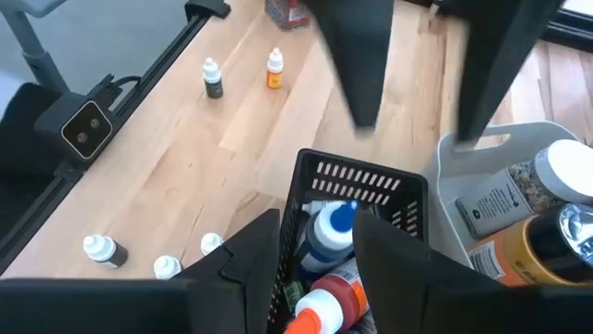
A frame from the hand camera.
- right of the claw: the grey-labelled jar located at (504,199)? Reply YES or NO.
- YES.
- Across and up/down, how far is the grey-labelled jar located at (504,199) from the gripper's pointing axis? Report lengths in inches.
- Right: 6.4 inches, down: 2.1 inches.
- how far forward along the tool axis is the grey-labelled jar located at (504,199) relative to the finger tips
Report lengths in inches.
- 5.0 inches.
